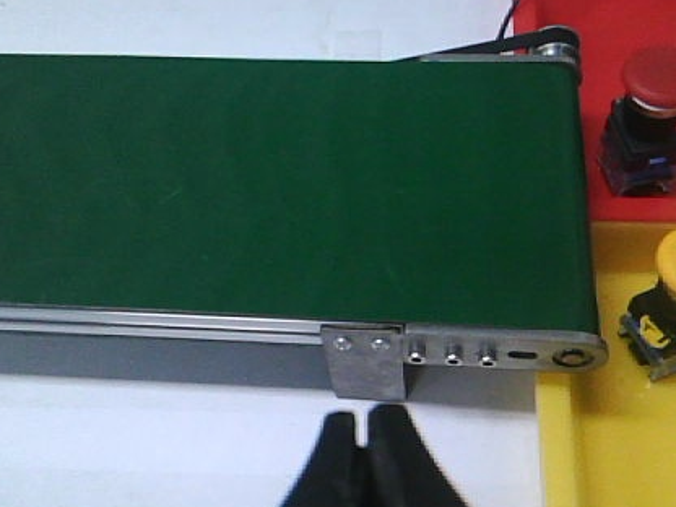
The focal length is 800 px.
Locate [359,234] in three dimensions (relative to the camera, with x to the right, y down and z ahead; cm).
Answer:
(1.0, -0.8, 34.5)

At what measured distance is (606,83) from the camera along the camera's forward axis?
475mm

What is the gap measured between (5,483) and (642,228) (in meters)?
0.32

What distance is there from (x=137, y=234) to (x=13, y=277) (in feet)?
0.18

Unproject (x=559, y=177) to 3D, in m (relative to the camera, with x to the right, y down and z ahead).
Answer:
(0.099, -0.034, 0.354)

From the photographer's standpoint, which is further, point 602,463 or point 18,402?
point 18,402

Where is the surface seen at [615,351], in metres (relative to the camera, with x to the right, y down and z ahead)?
(0.132, 0.047, 0.379)

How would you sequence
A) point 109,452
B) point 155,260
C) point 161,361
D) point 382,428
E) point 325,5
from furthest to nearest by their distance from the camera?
point 325,5
point 161,361
point 109,452
point 155,260
point 382,428

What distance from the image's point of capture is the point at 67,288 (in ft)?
1.12

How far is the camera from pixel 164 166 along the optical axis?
374 mm

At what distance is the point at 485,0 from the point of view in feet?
1.73

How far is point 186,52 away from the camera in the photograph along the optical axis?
1.702 feet

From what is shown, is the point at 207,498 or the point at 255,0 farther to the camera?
the point at 255,0

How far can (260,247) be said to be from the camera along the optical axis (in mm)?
345

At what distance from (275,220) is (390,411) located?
0.807 ft

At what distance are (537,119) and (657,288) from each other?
95mm

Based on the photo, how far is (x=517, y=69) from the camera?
0.39m

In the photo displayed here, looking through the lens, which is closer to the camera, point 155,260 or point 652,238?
point 155,260

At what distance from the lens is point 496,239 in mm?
338

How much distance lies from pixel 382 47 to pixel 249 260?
223mm

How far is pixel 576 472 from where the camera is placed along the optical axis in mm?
324

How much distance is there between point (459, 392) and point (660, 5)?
297mm

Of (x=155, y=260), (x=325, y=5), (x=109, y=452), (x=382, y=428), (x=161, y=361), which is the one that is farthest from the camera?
(x=325, y=5)
